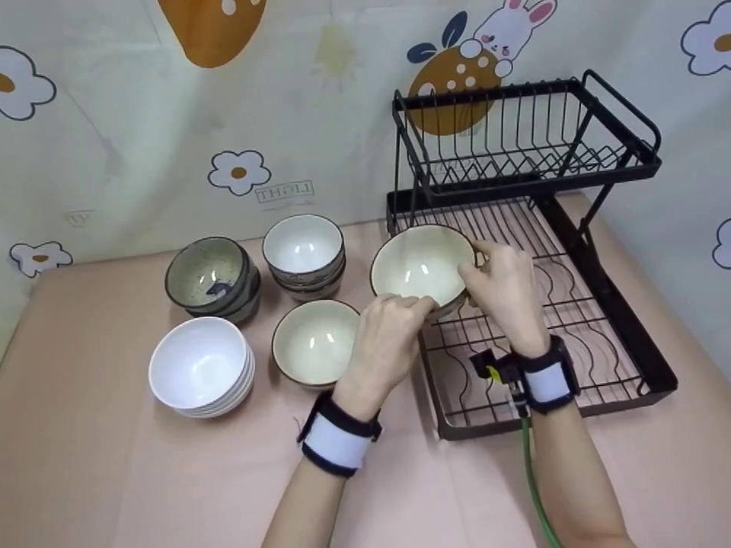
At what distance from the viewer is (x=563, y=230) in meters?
0.639

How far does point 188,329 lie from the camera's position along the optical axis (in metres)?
0.499

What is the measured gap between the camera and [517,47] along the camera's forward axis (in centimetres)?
50.4

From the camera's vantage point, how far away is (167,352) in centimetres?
48.4

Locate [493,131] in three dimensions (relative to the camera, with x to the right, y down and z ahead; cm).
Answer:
(21.4, -23.7, 65.9)

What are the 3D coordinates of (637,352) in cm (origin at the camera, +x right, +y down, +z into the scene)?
(35.9, 10.3, 51.7)

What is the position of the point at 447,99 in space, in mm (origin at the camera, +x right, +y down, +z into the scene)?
(109, -230, 521)

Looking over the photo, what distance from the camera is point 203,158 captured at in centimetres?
55.1

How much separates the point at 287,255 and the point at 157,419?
278 millimetres

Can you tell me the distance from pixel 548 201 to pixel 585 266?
143 millimetres

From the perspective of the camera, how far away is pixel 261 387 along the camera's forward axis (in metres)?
0.551

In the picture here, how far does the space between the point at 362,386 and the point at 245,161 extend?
0.376m

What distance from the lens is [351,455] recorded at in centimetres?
36.6

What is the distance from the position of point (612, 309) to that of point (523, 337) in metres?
0.280

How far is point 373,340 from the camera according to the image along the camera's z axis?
0.388 m

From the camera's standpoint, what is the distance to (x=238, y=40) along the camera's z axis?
0.413m

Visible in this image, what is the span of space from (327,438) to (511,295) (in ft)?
0.716

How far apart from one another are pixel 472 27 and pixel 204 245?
460mm
